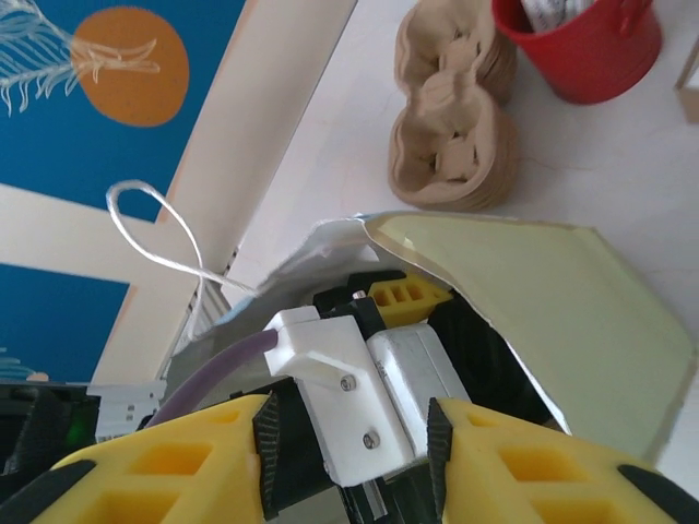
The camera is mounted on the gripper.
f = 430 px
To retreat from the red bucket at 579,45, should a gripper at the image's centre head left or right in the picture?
Left.
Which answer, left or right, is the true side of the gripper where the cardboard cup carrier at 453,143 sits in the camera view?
Right.
